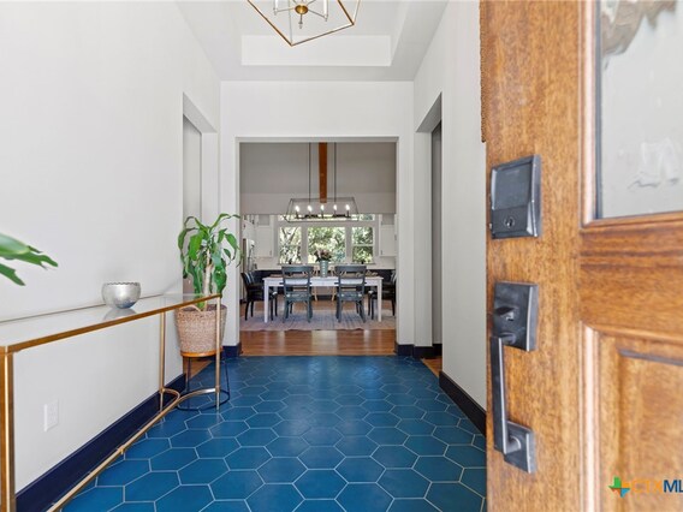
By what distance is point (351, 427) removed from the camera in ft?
7.72

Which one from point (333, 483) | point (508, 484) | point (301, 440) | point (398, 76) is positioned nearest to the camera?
point (508, 484)

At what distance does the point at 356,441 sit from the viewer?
217 centimetres

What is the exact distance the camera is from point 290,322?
6.02m

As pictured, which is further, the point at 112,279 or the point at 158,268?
the point at 158,268

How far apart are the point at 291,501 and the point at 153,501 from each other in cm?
60

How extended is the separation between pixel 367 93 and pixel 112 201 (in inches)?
113

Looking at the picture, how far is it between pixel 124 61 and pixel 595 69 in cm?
242

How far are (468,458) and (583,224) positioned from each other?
75.9 inches

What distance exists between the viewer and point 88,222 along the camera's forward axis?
71.3 inches

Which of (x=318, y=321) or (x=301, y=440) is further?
(x=318, y=321)

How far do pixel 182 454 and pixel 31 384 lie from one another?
0.84 m

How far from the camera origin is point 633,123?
1.55 ft

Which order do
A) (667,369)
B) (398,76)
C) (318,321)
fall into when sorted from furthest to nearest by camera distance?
(318,321), (398,76), (667,369)

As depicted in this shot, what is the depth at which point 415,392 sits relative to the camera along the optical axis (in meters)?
2.97

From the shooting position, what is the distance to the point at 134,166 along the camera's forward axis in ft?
7.32

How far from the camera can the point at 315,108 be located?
3986 millimetres

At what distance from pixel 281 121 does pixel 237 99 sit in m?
0.52

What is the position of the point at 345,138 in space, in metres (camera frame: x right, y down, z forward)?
(0.04, -1.26, 4.09)

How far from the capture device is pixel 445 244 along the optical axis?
118 inches

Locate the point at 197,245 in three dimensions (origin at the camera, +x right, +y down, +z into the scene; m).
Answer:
(-1.08, -0.08, 2.82)

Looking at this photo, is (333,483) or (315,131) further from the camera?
(315,131)

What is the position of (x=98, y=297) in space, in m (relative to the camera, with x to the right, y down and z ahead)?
(-1.23, 0.21, 1.87)
